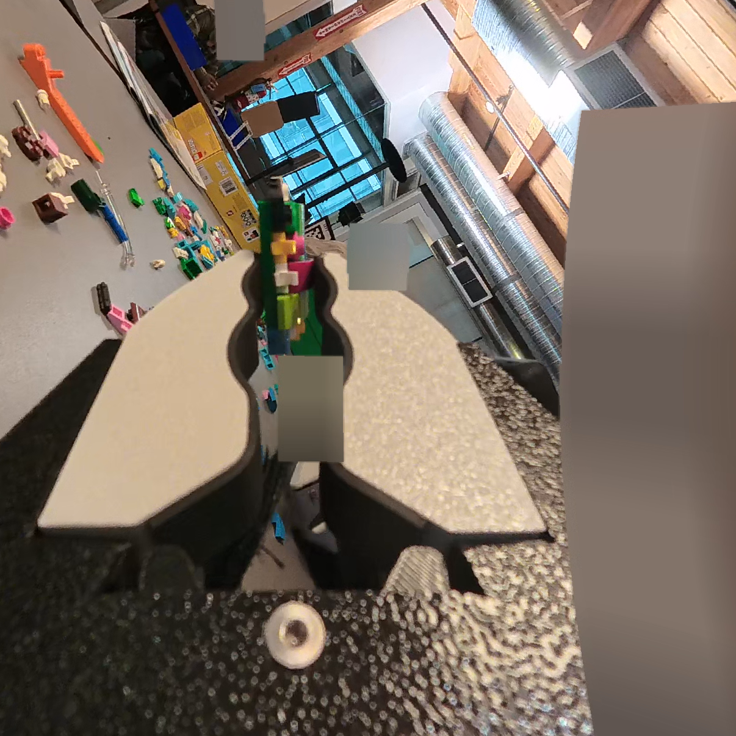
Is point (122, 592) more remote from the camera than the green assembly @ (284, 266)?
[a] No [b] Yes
[a]

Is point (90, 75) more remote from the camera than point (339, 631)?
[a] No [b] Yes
[b]

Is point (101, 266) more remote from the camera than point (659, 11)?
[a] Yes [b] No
[b]

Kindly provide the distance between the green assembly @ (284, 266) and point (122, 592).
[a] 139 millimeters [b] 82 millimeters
[b]

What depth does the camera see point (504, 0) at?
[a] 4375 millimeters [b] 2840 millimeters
[b]

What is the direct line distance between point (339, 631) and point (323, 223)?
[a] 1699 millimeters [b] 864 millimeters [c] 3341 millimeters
[c]

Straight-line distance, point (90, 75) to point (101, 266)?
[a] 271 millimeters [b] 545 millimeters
[a]

